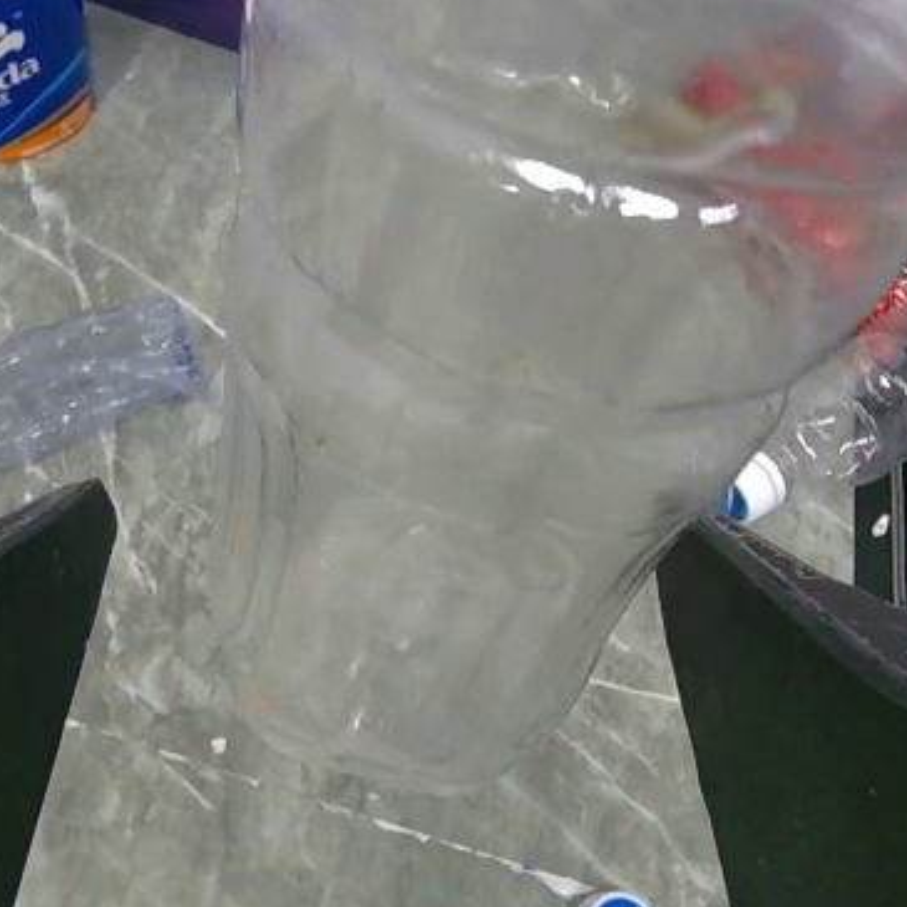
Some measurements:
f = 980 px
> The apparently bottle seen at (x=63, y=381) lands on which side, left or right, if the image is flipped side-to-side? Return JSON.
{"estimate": "right"}
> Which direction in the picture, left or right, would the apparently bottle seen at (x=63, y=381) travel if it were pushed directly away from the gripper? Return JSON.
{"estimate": "left"}
